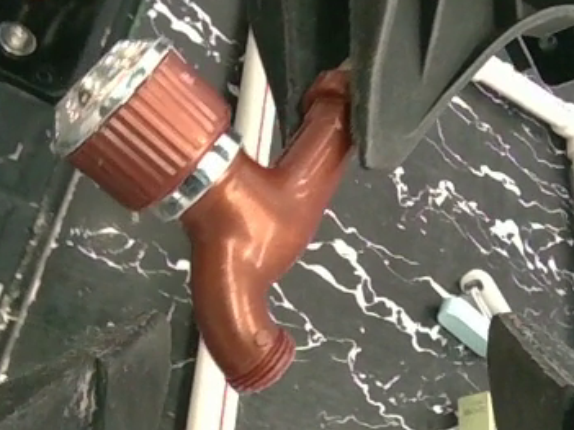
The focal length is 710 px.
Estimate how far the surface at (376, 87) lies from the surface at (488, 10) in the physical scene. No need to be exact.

6 centimeters.

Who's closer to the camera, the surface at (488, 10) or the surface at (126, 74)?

The surface at (126, 74).

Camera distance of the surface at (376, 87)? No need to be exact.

20 centimeters.

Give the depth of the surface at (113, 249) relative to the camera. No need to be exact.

40 centimeters.

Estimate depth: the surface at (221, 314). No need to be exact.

18 centimeters.

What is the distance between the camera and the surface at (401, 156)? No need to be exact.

21 centimeters.

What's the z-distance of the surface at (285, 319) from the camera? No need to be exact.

45 centimeters.

